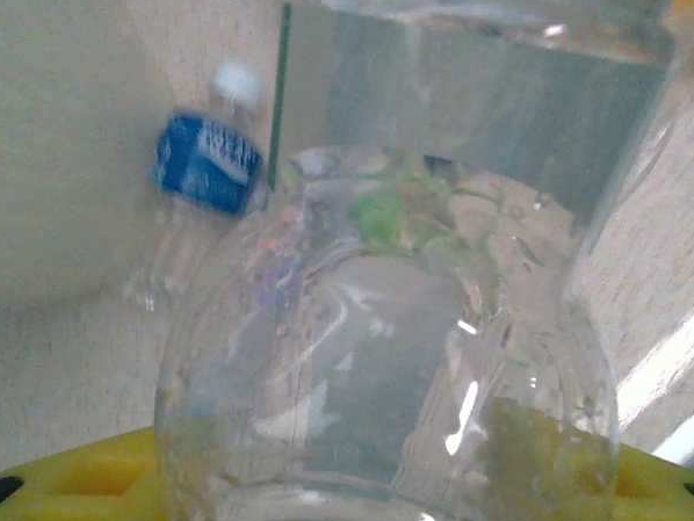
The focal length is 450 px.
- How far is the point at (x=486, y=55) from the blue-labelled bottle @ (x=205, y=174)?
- My estimate is 10.2in.
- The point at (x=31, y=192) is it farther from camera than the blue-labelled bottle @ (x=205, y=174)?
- No.
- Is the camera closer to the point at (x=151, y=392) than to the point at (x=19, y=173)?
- No.
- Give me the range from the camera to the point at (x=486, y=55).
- About 14.9in from the camera.
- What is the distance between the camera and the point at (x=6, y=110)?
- Approximately 6.8in.
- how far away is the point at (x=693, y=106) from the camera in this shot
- It's about 10.1in away.
